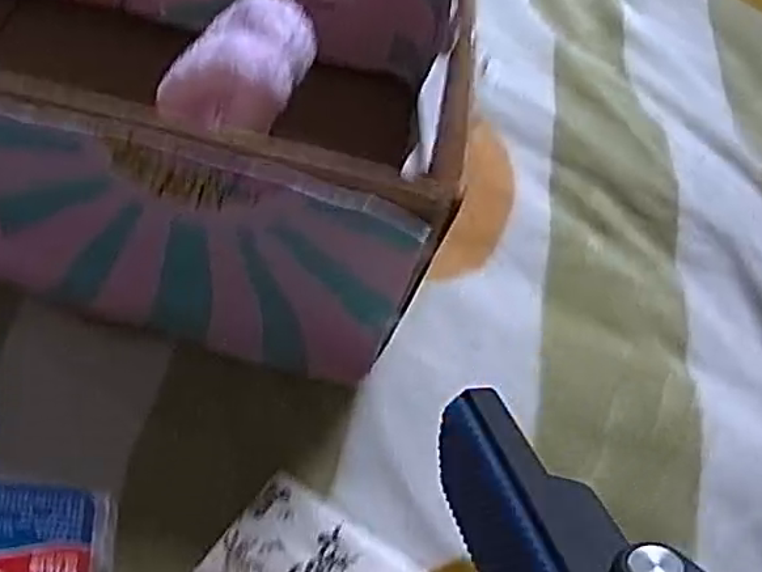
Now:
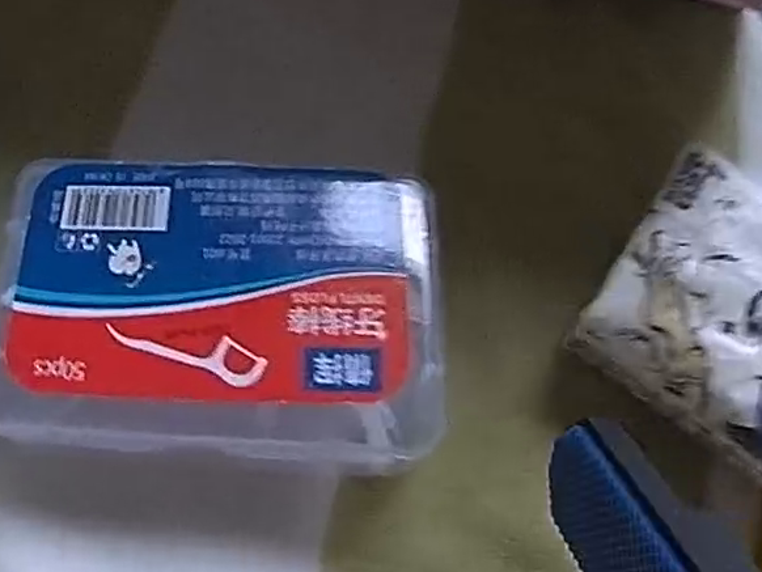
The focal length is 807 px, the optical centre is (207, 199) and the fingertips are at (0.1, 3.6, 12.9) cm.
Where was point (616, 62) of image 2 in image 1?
[264, 409]
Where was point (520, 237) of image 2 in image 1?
[176, 520]
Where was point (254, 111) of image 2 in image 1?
[33, 439]
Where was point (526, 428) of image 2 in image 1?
out of view
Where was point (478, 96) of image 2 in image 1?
[164, 436]
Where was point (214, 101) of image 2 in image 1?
[11, 431]
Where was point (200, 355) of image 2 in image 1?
out of view
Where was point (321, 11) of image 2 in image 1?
[77, 377]
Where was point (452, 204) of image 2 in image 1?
[139, 501]
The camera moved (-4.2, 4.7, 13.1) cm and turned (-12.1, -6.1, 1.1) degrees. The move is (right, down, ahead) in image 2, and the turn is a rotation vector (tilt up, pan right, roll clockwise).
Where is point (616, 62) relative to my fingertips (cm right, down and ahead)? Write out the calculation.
Match in image 1: (264, 409)
Lens distortion: too large to triangulate
Depth by eye ≈ 16.6 cm
Right of the camera ≈ 9.4 cm
Down from the camera ≈ -3.1 cm
Offset = (right, down, depth) − fingertips = (9.4, -3.1, 16.6) − (0.1, 3.6, 12.9) = (9.3, -6.7, 3.7) cm
If I closed now, would that point be between the fingertips? no
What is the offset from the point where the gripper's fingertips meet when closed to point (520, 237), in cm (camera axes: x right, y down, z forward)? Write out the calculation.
Match in image 1: (176, 520)
Lens distortion: too large to triangulate
Depth by eye ≈ 15.3 cm
Right of the camera ≈ 6.3 cm
Down from the camera ≈ 0.8 cm
Offset = (right, down, depth) − fingertips = (6.3, 0.8, 15.3) − (0.1, 3.6, 12.9) = (6.2, -2.8, 2.4) cm
If I closed now, would that point be between the fingertips? no
